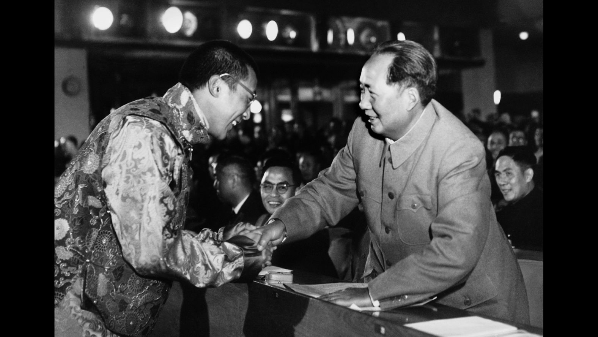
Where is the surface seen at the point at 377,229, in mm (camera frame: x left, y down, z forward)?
(-279, 217, 2199)

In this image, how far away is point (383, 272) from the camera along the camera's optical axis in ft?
6.57

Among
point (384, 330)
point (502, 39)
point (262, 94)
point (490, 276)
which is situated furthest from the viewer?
point (502, 39)

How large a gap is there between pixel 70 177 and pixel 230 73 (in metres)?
0.59

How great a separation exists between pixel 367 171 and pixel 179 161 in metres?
0.75

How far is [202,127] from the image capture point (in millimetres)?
1986

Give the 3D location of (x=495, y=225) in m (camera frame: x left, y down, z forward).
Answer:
(-0.66, 0.19, 2.07)

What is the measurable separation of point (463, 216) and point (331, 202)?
72 centimetres

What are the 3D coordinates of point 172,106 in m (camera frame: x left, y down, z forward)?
(0.40, -0.19, 1.95)

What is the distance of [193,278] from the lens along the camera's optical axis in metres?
1.83

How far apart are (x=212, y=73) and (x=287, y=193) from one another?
2.41 m

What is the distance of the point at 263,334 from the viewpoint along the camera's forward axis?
222 cm

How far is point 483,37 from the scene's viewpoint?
16.0 meters

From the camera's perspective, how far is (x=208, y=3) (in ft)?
38.7

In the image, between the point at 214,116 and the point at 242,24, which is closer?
the point at 214,116

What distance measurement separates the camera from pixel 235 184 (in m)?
4.83

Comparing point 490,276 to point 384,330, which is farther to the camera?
point 490,276

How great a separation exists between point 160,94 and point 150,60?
863mm

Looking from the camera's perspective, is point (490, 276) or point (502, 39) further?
point (502, 39)

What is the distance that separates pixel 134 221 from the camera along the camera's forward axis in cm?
173

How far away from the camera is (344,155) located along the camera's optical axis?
2447mm

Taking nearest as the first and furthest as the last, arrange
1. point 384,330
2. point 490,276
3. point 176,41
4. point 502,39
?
point 384,330 < point 490,276 < point 176,41 < point 502,39

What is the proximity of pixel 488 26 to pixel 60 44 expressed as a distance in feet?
33.6
